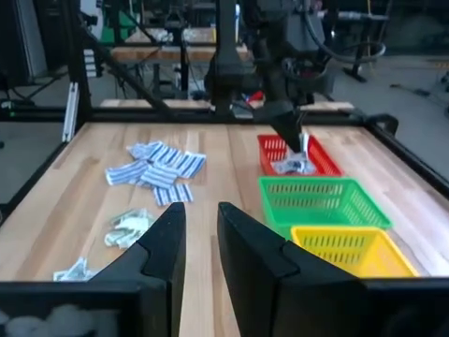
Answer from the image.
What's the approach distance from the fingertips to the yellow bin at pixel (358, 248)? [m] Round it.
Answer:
About 0.22 meters, forward only.
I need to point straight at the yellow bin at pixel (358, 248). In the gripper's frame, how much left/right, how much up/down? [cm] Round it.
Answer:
To line the gripper up with the yellow bin at pixel (358, 248) in its own frame, it should move 21 centimeters to the right and 17 centimeters down.
